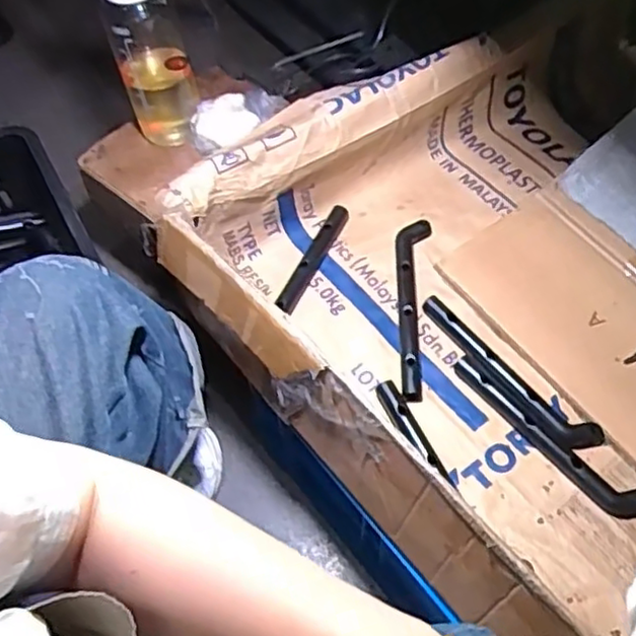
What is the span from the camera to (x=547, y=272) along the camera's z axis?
81.9 cm

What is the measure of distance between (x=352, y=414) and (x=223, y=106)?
0.478 m

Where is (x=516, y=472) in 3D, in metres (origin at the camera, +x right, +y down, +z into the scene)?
(0.211, 0.164, 0.716)

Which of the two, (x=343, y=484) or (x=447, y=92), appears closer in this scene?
(x=343, y=484)

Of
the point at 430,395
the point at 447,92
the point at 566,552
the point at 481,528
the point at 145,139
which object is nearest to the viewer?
the point at 481,528

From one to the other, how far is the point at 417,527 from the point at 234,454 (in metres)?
0.402

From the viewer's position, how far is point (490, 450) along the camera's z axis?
2.391 feet

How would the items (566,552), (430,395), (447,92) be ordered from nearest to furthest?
(566,552), (430,395), (447,92)

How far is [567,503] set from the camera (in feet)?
2.280

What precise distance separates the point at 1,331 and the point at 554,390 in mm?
565

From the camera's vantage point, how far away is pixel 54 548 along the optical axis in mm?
339

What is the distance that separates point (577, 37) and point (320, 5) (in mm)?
528

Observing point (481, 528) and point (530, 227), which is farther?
point (530, 227)

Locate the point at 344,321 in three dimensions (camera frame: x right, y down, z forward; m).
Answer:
(0.032, 0.004, 0.816)

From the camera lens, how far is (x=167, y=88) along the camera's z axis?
90.9cm

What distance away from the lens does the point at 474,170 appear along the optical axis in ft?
3.037

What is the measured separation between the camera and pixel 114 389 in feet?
1.981

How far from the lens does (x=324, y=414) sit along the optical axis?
674mm

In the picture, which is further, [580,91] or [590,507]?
[580,91]

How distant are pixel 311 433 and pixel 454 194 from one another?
38.5 cm

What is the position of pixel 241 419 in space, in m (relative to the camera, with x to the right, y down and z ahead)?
(-0.106, 0.142, 0.963)

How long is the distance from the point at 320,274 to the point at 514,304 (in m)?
0.239

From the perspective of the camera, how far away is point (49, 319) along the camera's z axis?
56.7cm
